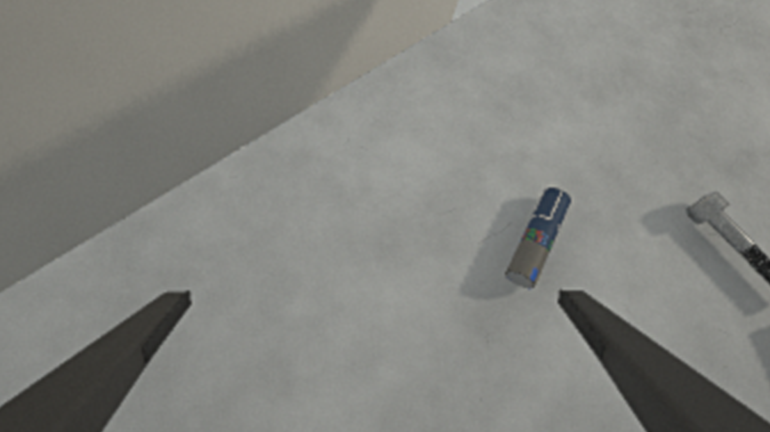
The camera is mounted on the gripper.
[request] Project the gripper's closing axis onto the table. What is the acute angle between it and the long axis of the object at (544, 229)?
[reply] approximately 59 degrees
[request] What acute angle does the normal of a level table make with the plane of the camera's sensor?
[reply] approximately 67 degrees
